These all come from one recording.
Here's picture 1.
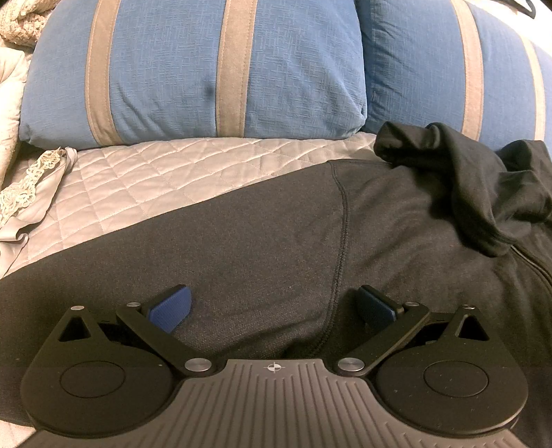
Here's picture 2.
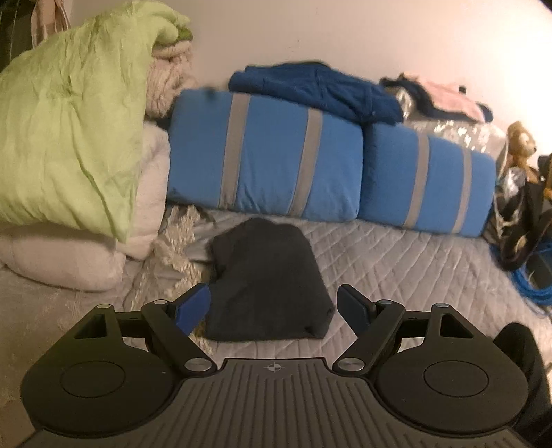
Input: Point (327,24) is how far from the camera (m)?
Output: Roughly 0.754 meters
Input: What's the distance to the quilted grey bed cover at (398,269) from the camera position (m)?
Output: Roughly 0.597 meters
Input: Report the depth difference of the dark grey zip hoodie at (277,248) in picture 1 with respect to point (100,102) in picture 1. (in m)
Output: Roughly -0.100 meters
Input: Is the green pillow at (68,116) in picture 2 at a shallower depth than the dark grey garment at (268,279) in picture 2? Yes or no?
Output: Yes
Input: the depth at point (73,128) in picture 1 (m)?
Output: Roughly 0.276 meters
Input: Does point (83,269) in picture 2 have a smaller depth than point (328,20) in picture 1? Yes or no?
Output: No
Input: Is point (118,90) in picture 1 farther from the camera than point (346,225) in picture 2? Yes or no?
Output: No
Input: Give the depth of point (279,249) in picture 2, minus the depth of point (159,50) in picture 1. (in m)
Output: 0.259 meters
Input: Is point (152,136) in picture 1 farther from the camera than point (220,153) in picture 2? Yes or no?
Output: No
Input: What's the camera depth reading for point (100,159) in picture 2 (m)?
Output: Roughly 0.305 meters
